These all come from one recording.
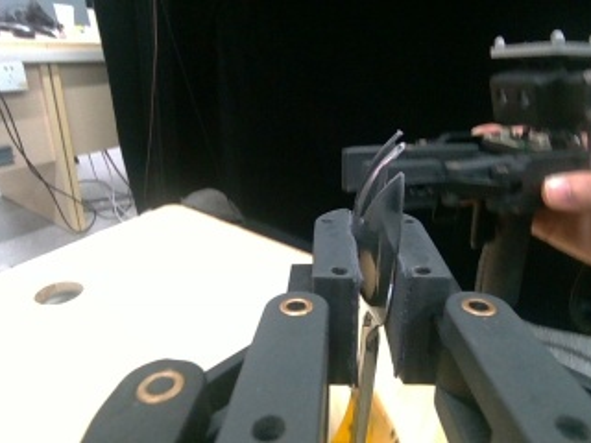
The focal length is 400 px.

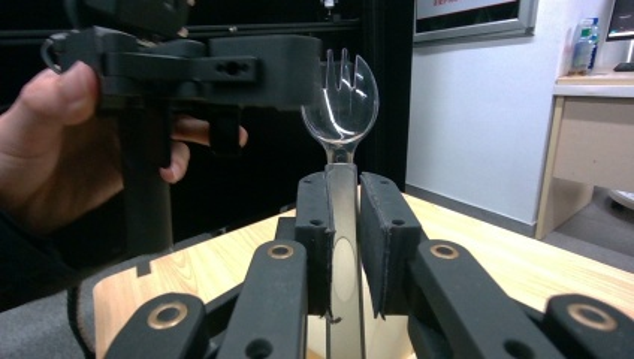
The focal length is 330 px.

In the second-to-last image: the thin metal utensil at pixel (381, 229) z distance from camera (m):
0.09
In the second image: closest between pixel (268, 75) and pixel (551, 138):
pixel (268, 75)
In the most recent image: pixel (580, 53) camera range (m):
1.27
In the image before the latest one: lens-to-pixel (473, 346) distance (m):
0.06
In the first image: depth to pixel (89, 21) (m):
1.77
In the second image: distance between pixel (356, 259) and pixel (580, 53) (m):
1.65
